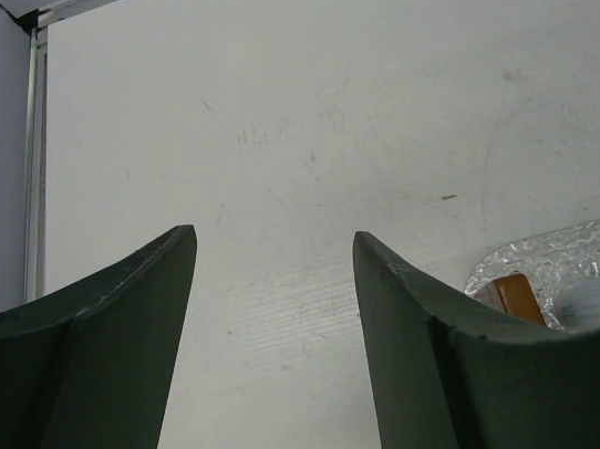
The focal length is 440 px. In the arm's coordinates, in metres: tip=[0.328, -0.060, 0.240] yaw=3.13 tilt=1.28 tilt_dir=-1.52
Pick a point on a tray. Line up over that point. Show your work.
Tray: pixel (582, 244)
Going straight down, the gripper lands at: (342, 312)
Error right in the image ≈ 0.185 m
Error up in the image ≈ 0.046 m
Image right, in the arm's axes = (cos(yaw), sin(yaw)) = (cos(3.13), sin(3.13)) = (-1.000, 0.012)
Image up, in the arm's axes = (-sin(yaw), cos(yaw)) = (-0.012, -1.000)
Move = error right × image right + error up × image up = 0.185 × (-1.000, 0.012) + 0.046 × (-0.012, -1.000) = (-0.186, -0.044) m
Goal = tip + move = (0.328, -0.060) + (-0.186, -0.044) = (0.142, -0.104) m
Distance to move = √((-0.186)² + (-0.044)²) = 0.191 m
Lined up before moving (within 0.02 m)? 0.191 ≥ 0.02, so no
